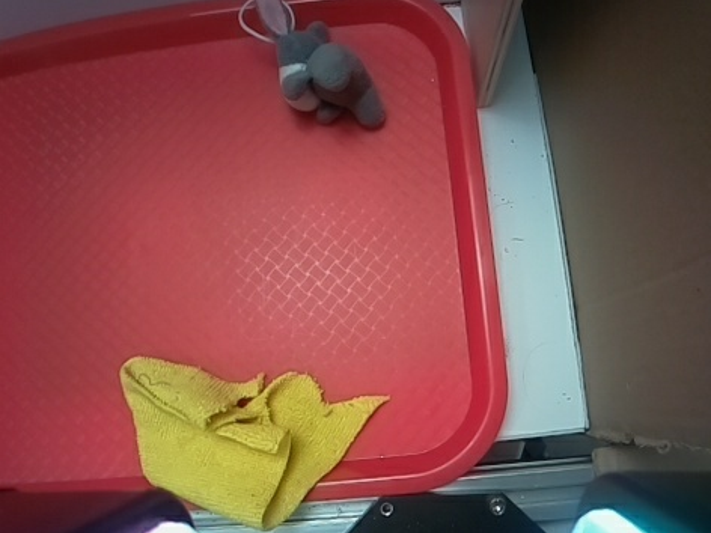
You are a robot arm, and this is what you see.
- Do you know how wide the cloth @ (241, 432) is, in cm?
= 8.6
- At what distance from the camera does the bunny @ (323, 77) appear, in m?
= 0.278
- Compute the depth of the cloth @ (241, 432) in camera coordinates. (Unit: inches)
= 11.6
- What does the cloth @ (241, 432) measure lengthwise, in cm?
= 13.2
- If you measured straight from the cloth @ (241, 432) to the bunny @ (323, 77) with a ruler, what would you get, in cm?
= 21.1
